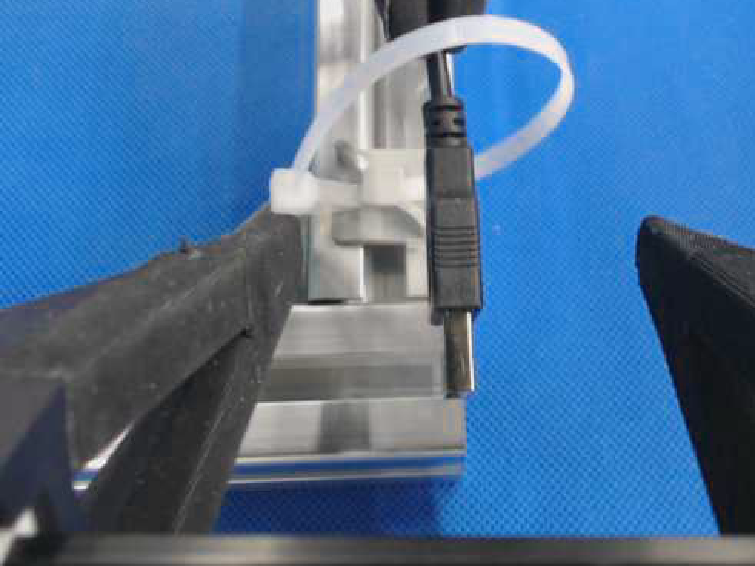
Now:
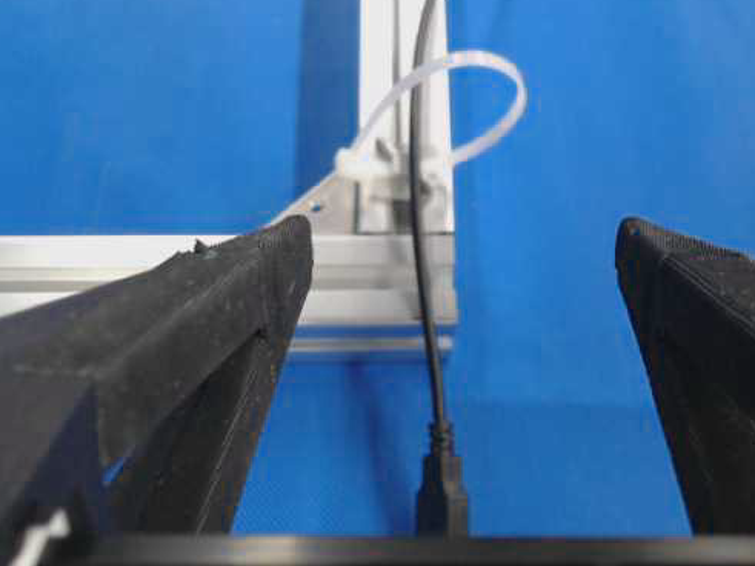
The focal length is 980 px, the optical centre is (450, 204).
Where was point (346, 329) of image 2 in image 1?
[292, 462]
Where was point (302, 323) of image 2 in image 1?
hidden
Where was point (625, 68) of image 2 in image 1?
[714, 3]
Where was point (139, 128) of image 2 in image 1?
[6, 120]
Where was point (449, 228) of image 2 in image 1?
hidden
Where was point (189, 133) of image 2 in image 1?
[79, 125]
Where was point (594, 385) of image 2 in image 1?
[683, 511]
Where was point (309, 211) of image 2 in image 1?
hidden
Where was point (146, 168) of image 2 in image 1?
[15, 182]
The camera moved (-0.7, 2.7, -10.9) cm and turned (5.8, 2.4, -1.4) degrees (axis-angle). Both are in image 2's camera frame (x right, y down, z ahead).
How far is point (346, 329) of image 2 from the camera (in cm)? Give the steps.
Same point in image 1: (292, 462)
Lens distortion: small
Without the rotation = (292, 462) rotated by (-5.8, -2.4, 1.4) degrees = (236, 569)
Shift in y = 569 - 329 = 240 px
Pixels from centre = 569 - 204 = 365 px
Depth = (focal length * move down - pixels from centre * move ahead) / shift = (980 * 2.7 - 365 * (-10.9)) / 240 = (2646 - (-3978.5)) / 240 = 6624.5 / 240 = 27.6 cm
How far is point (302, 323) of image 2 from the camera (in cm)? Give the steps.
Same point in image 1: hidden, so can't triangulate
Depth: about 27.1 cm
